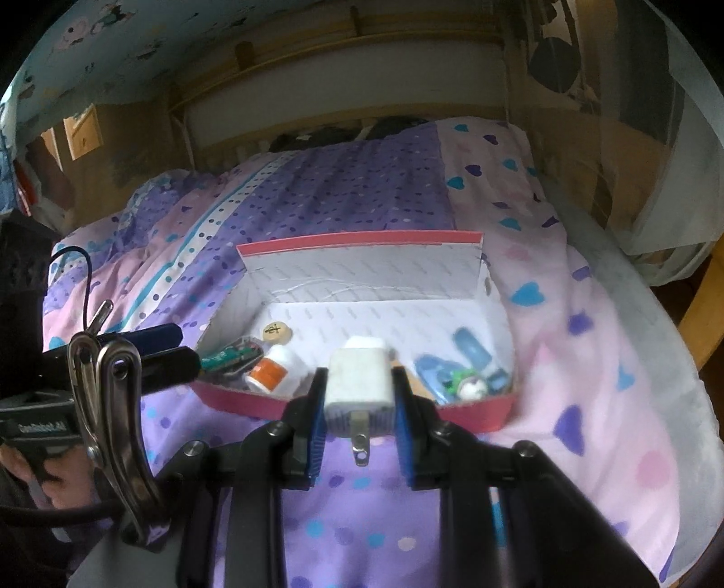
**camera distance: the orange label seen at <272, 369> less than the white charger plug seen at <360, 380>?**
No.

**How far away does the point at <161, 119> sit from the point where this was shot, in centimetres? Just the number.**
109.9

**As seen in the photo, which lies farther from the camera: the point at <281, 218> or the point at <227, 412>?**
point at <281, 218>

